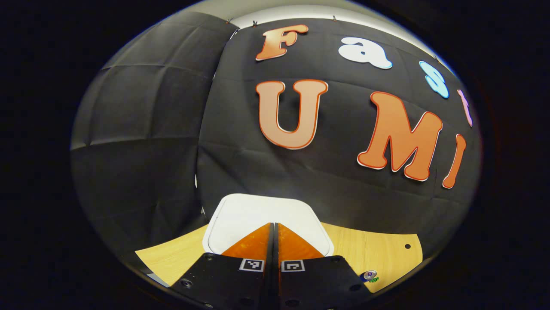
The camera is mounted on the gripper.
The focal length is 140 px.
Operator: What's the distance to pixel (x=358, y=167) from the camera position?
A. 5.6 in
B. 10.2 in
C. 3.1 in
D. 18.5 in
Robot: D. 18.5 in
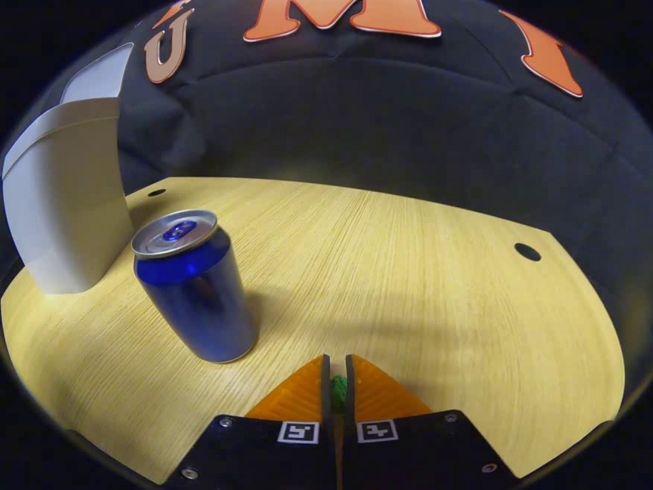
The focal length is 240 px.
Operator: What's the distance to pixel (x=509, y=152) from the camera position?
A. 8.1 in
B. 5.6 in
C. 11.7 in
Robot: C. 11.7 in
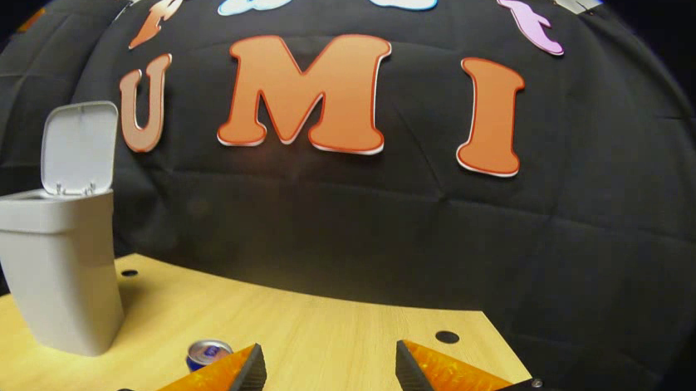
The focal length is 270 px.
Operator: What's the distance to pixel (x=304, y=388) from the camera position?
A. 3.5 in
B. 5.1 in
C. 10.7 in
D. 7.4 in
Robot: C. 10.7 in
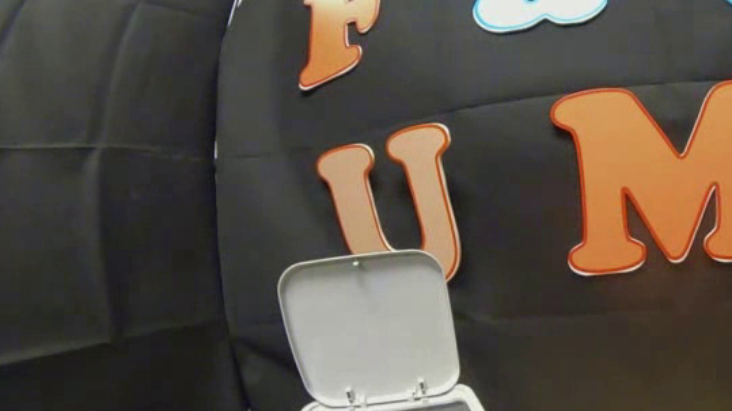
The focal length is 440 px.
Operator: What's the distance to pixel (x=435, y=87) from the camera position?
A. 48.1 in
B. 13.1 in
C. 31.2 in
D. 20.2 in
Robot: C. 31.2 in
